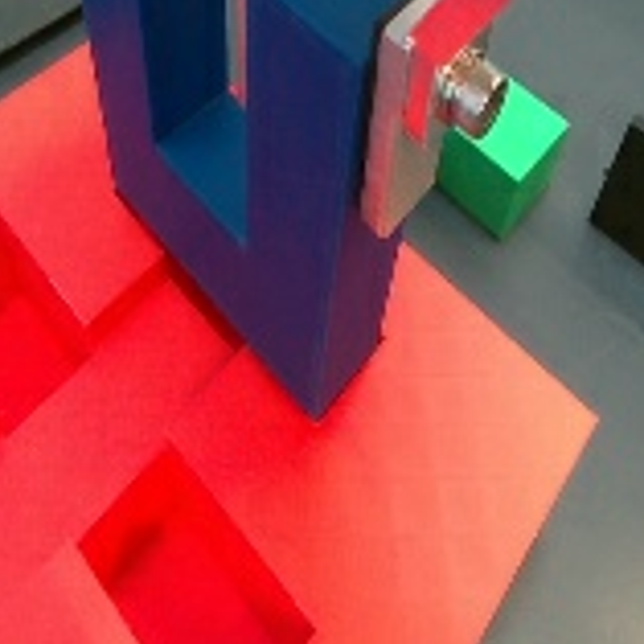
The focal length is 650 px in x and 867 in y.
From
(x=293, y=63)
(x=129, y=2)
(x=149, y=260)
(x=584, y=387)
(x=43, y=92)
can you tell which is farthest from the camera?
(x=584, y=387)

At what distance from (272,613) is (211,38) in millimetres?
132

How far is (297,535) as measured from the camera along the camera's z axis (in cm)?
18.3

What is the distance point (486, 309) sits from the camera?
0.291 metres

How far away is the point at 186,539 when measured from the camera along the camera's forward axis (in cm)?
22.4

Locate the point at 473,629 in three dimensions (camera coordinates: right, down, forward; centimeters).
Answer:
(4.0, 6.1, 17.5)

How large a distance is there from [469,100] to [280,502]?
109 mm

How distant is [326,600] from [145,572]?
7.5 centimetres

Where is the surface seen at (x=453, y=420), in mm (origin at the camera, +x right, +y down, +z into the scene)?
(40, 23, 203)

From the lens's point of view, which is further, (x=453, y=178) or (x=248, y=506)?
(x=453, y=178)

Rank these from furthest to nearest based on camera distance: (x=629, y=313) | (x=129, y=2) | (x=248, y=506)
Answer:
1. (x=629, y=313)
2. (x=248, y=506)
3. (x=129, y=2)

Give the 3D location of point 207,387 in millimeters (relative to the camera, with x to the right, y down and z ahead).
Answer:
(-36, 15, 201)

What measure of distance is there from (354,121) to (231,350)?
0.361 ft

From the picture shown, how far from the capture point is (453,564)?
183 mm

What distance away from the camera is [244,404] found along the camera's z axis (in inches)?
7.88

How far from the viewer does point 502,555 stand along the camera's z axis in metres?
0.185

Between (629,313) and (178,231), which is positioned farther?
(629,313)

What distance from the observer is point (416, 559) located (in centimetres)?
18.3

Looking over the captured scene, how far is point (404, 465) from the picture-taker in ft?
0.640

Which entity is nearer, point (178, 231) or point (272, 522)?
point (272, 522)

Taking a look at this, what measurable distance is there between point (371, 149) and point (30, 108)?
181mm

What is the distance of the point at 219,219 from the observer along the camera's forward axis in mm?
181

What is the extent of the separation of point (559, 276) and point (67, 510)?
22.6 cm
